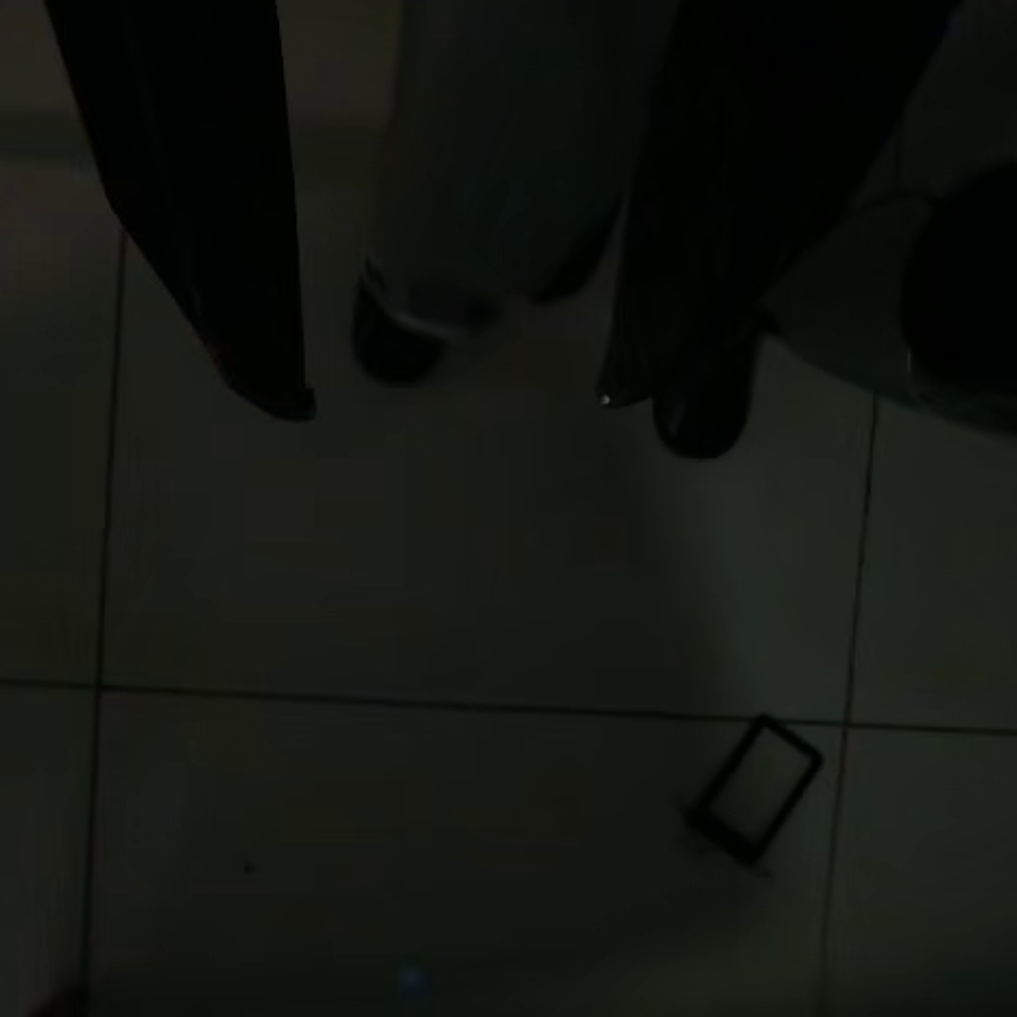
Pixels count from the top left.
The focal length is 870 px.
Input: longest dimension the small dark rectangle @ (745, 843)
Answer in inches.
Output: 4.1in.
